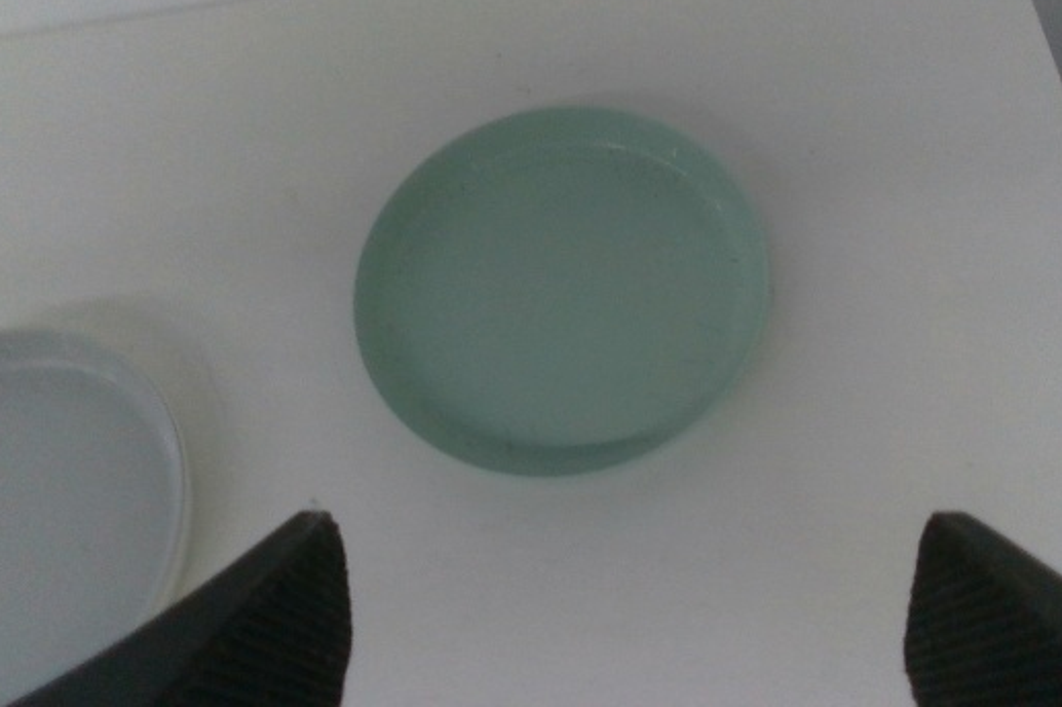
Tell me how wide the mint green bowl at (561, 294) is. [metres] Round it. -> 0.18 metres
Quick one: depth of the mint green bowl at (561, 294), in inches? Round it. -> 17 inches
